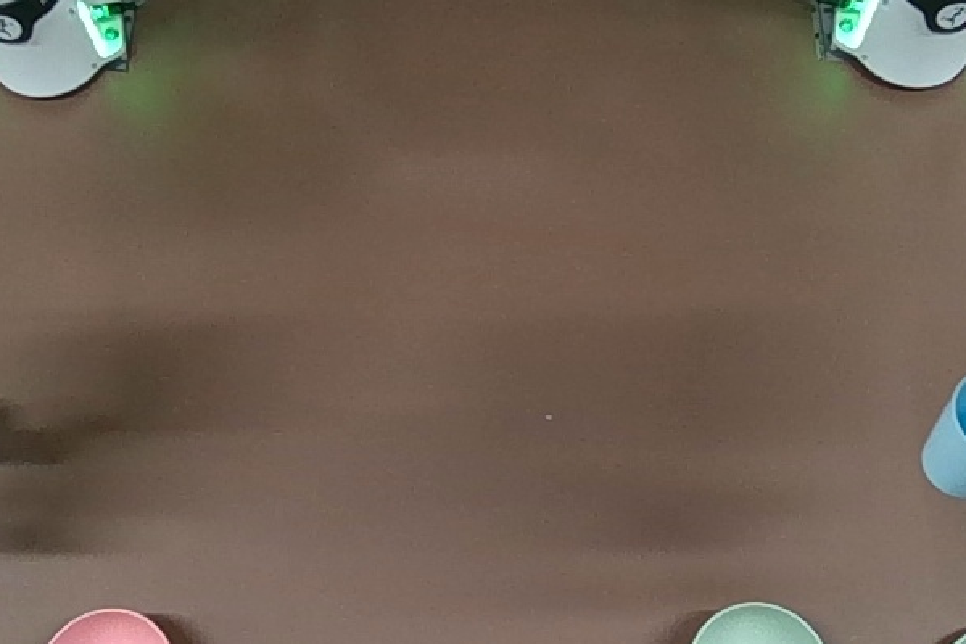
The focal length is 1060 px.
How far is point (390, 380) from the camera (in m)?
1.14
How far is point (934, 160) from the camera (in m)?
1.22
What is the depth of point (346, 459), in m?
1.11
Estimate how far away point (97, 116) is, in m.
1.27
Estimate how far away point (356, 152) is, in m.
1.24
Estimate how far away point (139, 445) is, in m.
1.12
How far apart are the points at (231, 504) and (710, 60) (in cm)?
77.3
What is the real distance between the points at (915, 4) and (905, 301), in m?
0.33
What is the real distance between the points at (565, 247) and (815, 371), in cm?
30.4
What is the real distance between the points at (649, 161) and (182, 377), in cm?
58.6
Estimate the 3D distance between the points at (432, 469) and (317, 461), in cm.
12.1
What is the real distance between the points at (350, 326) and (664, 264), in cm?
35.6
